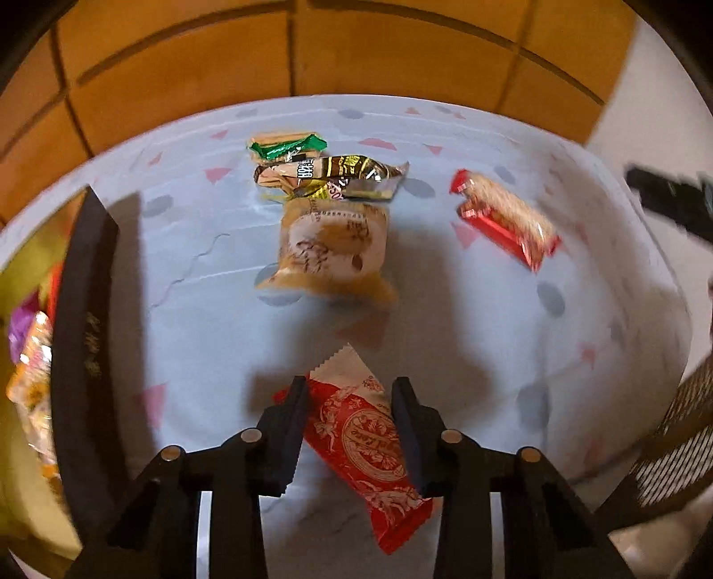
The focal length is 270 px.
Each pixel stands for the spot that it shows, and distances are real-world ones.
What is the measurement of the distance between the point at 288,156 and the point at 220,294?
10.1cm

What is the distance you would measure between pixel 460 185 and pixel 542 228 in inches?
3.29

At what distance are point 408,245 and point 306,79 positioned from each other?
34.5 centimetres

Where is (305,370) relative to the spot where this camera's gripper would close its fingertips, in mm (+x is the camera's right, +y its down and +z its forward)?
(-22, -5, 4)

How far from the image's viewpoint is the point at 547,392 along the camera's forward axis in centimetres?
13.9

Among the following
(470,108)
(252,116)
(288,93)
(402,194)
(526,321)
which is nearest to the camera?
(526,321)

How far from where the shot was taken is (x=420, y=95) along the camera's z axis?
1.150 feet

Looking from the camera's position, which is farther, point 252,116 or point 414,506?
point 252,116

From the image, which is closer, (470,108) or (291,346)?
(291,346)

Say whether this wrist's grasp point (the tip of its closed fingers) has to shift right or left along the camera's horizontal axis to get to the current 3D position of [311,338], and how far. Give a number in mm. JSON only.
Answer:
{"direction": "left", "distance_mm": 21}

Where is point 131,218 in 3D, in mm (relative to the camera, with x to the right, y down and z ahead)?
(-194, -82, 174)

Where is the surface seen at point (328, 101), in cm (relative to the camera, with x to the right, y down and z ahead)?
(-3.0, -28.4, 29.1)

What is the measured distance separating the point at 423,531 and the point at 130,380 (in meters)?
0.181

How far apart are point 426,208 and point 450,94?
35.8 centimetres

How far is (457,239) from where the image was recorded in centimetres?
19.0

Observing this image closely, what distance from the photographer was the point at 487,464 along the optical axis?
0.065m

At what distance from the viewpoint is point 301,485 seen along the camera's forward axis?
0.108 meters

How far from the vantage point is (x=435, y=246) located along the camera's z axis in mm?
183

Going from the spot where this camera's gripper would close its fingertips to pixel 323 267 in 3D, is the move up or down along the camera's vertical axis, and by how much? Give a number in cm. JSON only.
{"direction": "up", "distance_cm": 5.6}

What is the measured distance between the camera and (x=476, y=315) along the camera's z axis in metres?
0.160

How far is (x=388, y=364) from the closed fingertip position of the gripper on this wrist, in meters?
0.023

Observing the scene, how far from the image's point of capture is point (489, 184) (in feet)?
0.657

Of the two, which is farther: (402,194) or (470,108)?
(470,108)

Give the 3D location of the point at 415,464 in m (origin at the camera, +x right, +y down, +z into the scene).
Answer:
(0.019, 0.045, 0.071)

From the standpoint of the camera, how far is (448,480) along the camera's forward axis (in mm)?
61

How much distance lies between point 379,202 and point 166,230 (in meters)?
0.167

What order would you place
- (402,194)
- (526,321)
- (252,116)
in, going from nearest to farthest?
(526,321), (402,194), (252,116)
